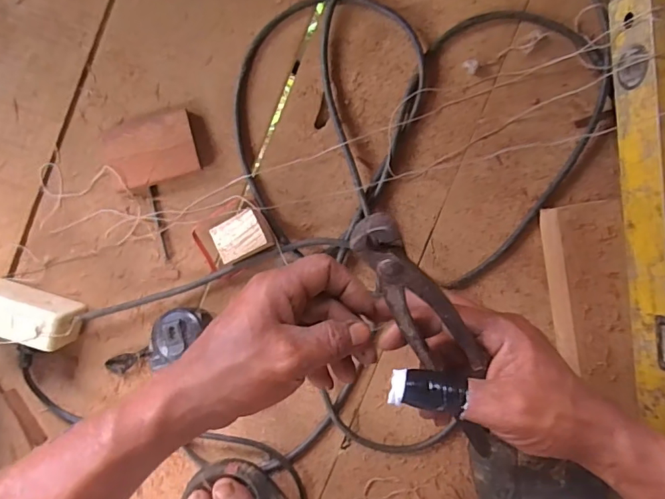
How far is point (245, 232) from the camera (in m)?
0.470
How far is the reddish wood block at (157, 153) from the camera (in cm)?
49.8
